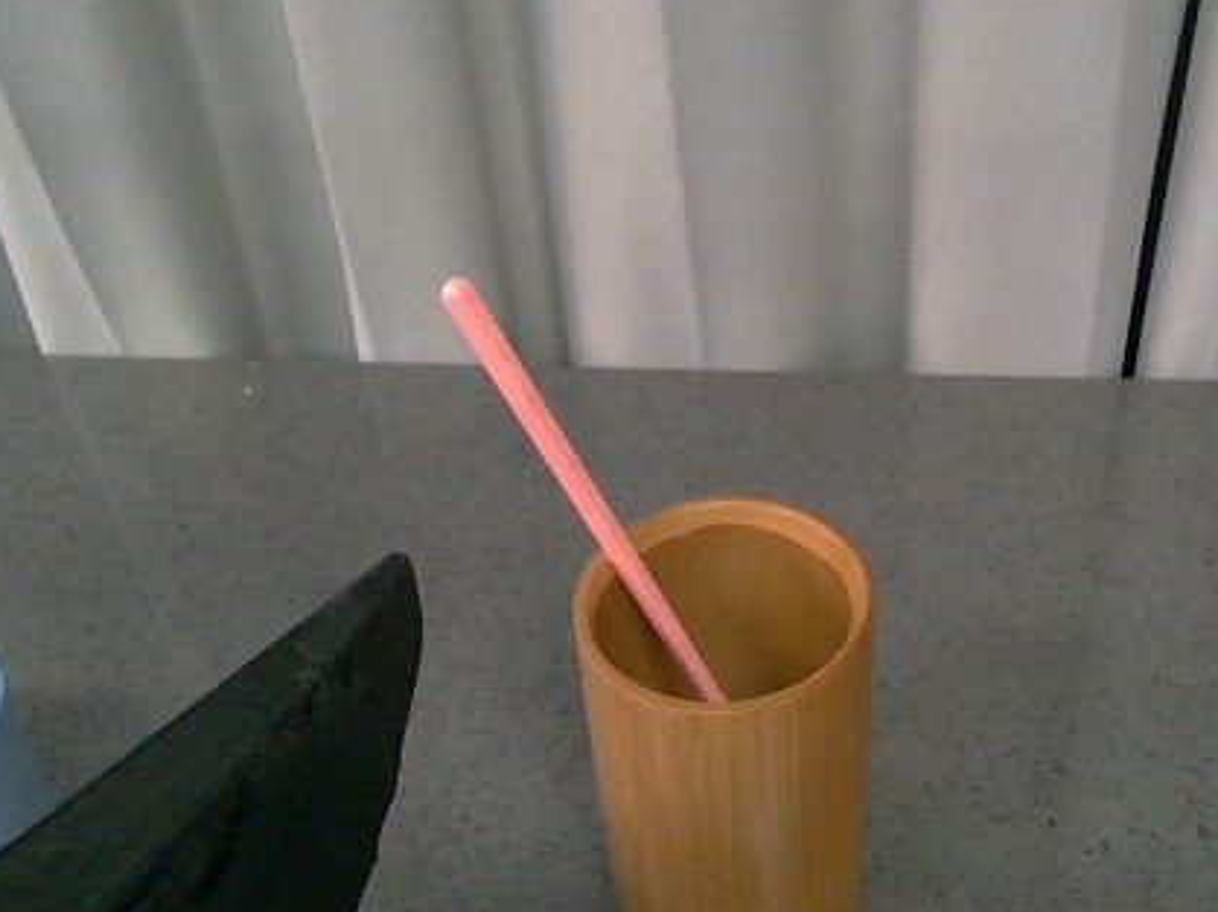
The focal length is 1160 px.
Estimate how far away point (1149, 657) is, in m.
0.460
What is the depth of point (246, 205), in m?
0.668
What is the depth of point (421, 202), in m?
0.613
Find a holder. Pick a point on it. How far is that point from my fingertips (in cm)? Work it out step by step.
Where the fingertips would meet: at (871, 590), depth: about 10.0 cm
Holder: at (724, 761), depth: about 28.7 cm
Ahead = object depth - fingertip depth = 28.7 - 10.0 = 18.7 cm
Right of the fingertips: about -2.2 cm
Down from the fingertips: about 8.5 cm
Distance = sqrt(ahead^2 + right^2 + down^2) = sqrt(18.7^2 + (-2.2)^2 + 8.5^2) = 20.7 cm
